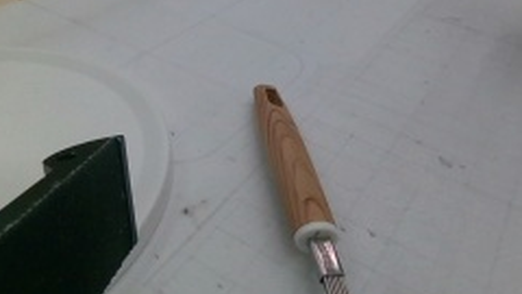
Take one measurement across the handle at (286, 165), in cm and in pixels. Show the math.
True size ≈ 1.8 cm
Edges: (274, 170), (309, 158)
Apparent size = √((309 - 274)² + (170 - 158)²) = 37 px
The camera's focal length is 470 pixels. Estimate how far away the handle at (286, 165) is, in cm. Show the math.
Depth = focal length · true size / apparent size = 470 · 1.8 / 37 = 22.9 cm
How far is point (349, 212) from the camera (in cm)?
23.7
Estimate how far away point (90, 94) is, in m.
0.269
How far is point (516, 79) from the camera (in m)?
0.359
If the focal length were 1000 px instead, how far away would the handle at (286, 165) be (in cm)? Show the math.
Depth = focal length · true size / apparent size = 1000 · 1.8 / 37 = 48.6 cm
